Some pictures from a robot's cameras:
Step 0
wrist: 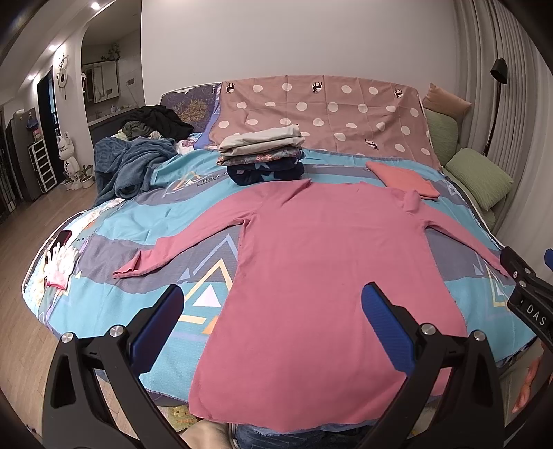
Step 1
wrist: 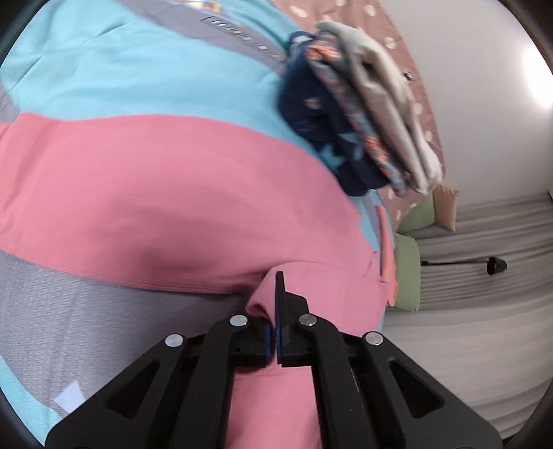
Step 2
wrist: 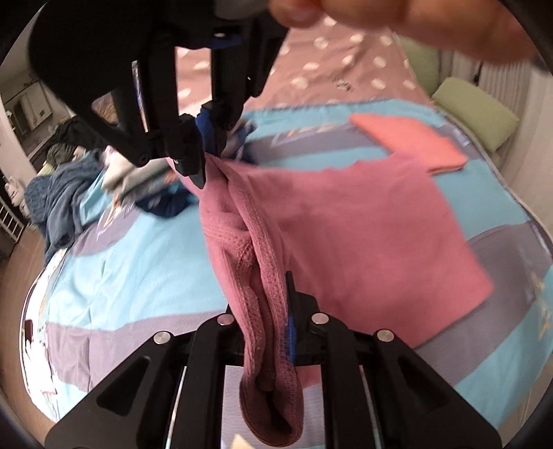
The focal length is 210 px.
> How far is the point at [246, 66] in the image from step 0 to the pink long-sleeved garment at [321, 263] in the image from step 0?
Approximately 150.2 cm.
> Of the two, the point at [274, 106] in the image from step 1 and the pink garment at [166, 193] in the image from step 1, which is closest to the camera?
The pink garment at [166, 193] in the image from step 1.
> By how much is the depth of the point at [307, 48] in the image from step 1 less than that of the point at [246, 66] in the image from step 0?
106.4 cm.
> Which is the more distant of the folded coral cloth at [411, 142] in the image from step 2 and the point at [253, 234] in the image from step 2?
The folded coral cloth at [411, 142] in the image from step 2.
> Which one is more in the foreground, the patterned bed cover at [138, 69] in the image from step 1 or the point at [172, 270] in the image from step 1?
The point at [172, 270] in the image from step 1.
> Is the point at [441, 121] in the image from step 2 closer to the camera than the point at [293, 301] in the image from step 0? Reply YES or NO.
NO.
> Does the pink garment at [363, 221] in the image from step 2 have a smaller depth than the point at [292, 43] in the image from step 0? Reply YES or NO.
YES.
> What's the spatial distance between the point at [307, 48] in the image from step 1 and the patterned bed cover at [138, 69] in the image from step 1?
Approximately 17.1 cm.
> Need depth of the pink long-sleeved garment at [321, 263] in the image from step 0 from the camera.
Approximately 33.8 cm.
